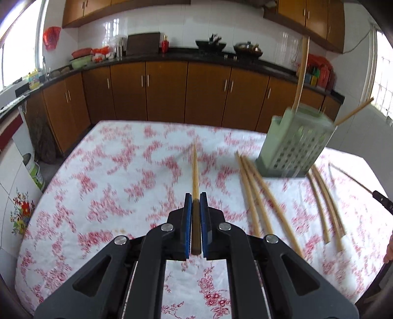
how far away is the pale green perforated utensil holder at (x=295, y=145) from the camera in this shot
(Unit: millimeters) 226 millimeters
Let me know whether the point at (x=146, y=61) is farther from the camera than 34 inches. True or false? true
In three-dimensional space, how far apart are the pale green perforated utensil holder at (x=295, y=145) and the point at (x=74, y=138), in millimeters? 1786 millimeters
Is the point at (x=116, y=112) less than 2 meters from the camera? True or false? true
